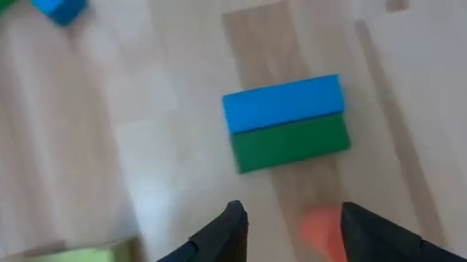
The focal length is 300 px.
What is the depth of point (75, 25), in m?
0.19
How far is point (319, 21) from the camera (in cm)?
20.6
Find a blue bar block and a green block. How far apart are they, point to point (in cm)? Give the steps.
Blue bar block: at (262, 107), depth: about 18.2 cm
Green block: at (285, 144), depth: about 18.3 cm
Offset in the image plane: about 2.6 cm
Depth offset = 18.3 - 18.2 = 0.1 cm
Total distance = sqrt(offset in the image plane^2 + depth offset^2) = sqrt(2.6^2 + 0.1^2) = 2.6 cm
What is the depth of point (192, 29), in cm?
19.5
